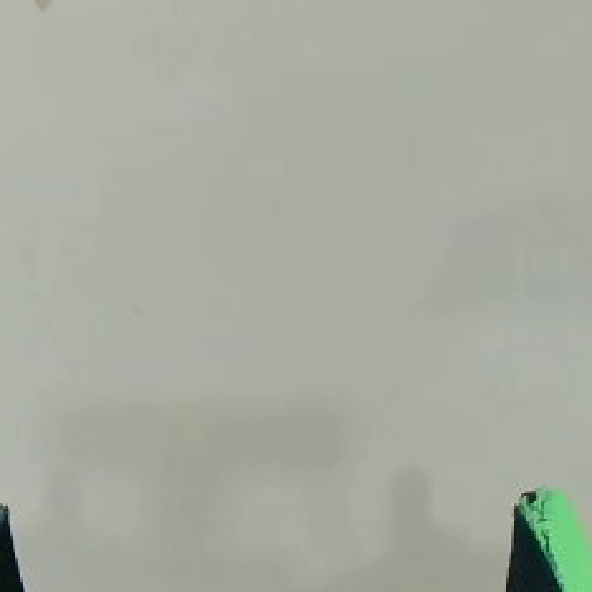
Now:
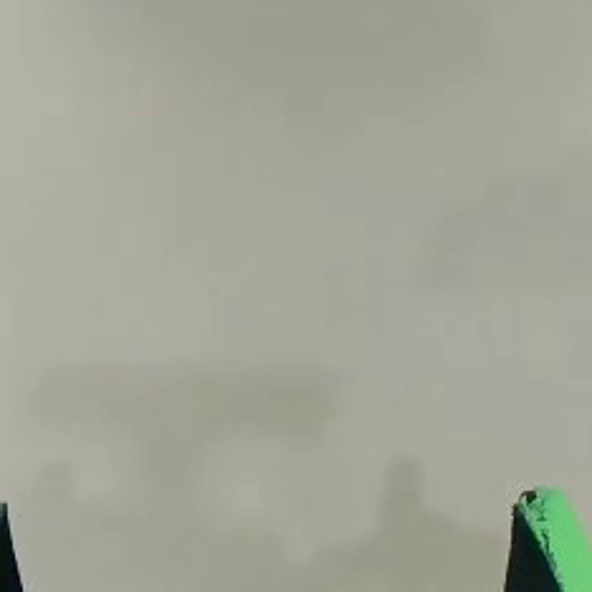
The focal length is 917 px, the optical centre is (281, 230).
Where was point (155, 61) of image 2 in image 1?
[238, 73]
